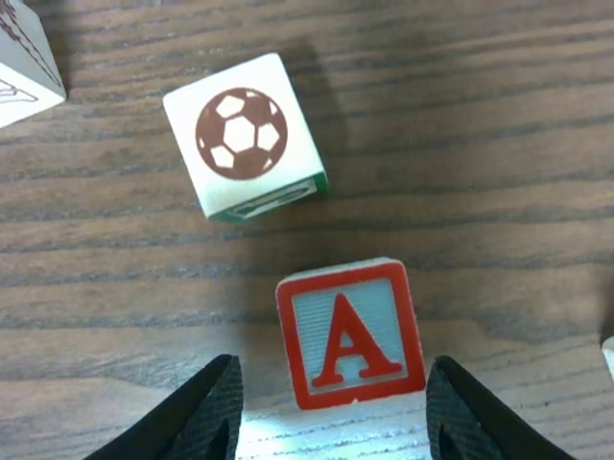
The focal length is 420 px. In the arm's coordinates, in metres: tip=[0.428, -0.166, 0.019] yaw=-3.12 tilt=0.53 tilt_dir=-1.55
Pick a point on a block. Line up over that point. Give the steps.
Block: pixel (349, 335)
Going straight down, the gripper lands at: (326, 377)
Offset right in the image ~ 0.005 m
Offset up in the image ~ 0.010 m
Image right, in the arm's axes = (cos(yaw), sin(yaw)) = (cos(-3.12), sin(-3.12)) = (-1.000, -0.022)
Image up, in the arm's axes = (-sin(yaw), cos(yaw)) = (0.022, -1.000)
Move = offset right * image right + offset up * image up = 0.005 * (-1.000, -0.022) + 0.010 * (0.022, -1.000) = (-0.005, -0.010) m
Goal = tip + move = (0.428, -0.166) + (-0.005, -0.010) = (0.423, -0.176) m
Length of the move = sqrt((-0.005)**2 + (-0.010)**2) = 0.011 m
Already lined up (within 0.02 m)? 0.011 < 0.02, so yes
